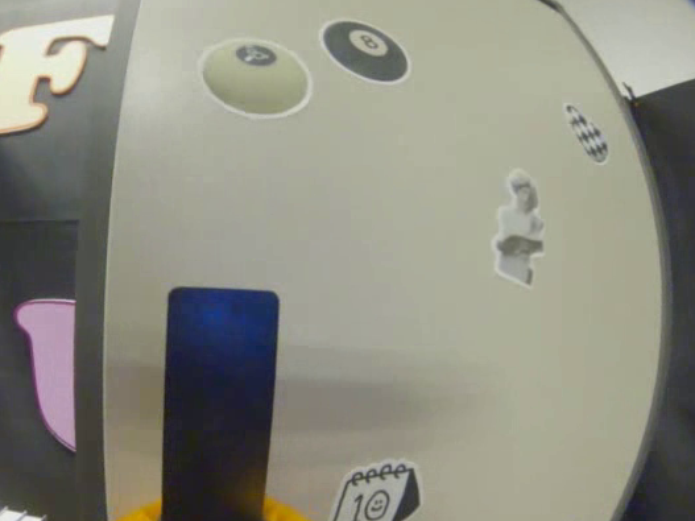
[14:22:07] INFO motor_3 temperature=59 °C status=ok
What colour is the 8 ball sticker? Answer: Black and white
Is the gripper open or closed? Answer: It's not clear from this view
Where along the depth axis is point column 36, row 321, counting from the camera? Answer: It's roughly 46.5 cm from the lens.
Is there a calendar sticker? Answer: Yes, there is a calendar sticker near the bottom.
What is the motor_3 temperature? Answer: The motor_3 temperature is 59 °C.
